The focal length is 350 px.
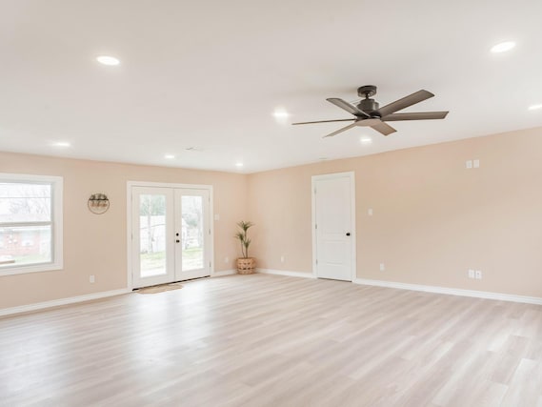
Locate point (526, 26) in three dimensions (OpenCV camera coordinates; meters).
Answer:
(1.62, -1.12, 2.18)

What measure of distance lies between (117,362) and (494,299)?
515cm

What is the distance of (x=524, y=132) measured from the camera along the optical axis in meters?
4.95

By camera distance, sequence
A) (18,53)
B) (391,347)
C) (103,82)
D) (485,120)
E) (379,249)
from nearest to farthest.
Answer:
(18,53)
(103,82)
(391,347)
(485,120)
(379,249)

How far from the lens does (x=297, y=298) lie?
18.5ft

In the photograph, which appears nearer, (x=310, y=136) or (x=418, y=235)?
(x=310, y=136)

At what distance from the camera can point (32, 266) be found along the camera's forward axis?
556 cm

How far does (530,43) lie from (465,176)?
11.2ft

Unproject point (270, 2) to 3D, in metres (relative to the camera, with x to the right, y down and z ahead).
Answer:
(0.00, -1.09, 1.88)

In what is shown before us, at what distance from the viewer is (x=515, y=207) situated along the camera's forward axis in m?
5.03

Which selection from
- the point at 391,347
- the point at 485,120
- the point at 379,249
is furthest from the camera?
the point at 379,249

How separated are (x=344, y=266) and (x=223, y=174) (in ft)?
11.7

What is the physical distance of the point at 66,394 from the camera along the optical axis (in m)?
2.71

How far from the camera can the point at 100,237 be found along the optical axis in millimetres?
6335

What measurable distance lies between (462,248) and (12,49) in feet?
19.6

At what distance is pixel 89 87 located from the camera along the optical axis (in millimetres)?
2994

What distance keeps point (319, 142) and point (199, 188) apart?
3.44m

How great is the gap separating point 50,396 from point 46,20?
2.66 m

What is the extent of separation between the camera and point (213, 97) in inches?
131

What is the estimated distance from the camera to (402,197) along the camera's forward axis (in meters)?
6.21

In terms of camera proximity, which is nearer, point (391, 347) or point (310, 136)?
point (391, 347)

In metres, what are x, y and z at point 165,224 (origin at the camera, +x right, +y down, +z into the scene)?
(-2.21, 0.44, 7.25)

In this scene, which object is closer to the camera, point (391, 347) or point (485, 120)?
point (391, 347)
